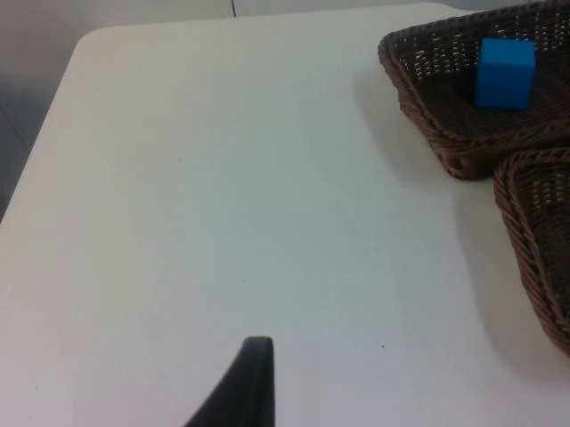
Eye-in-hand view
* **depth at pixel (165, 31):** 74 centimetres
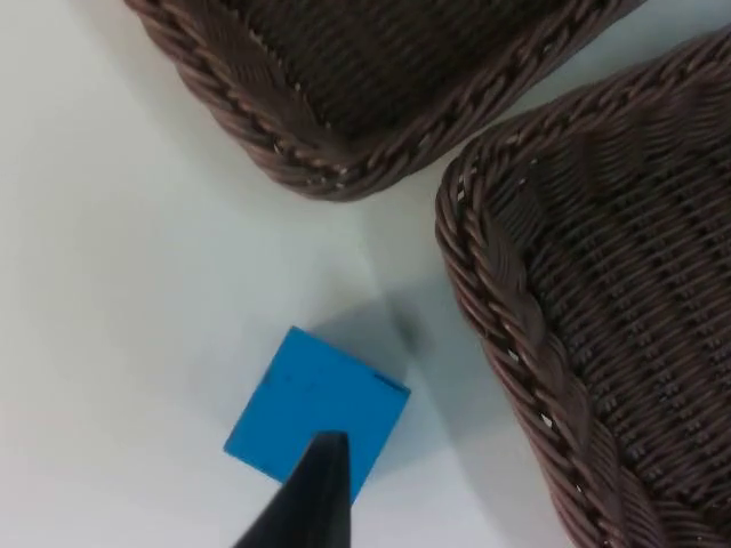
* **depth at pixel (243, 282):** 30 centimetres
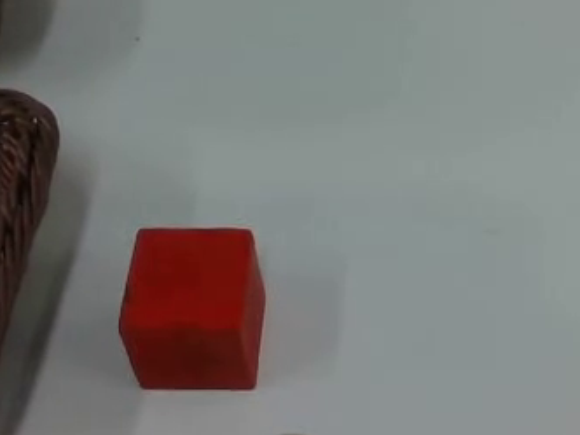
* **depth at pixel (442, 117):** 54 centimetres
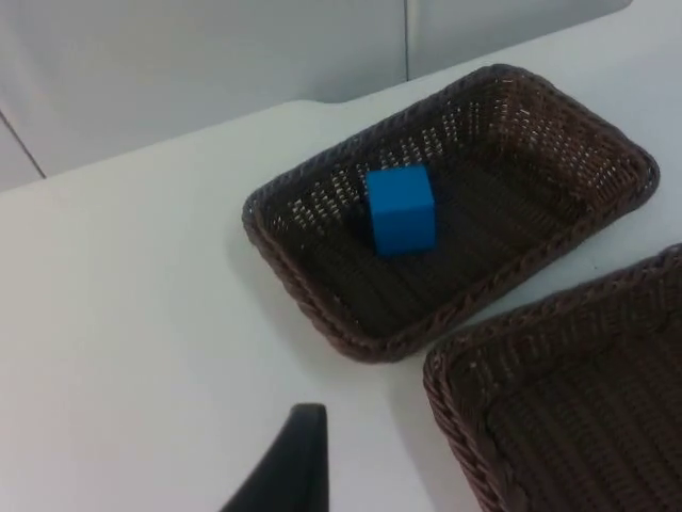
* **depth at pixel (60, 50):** 56 centimetres
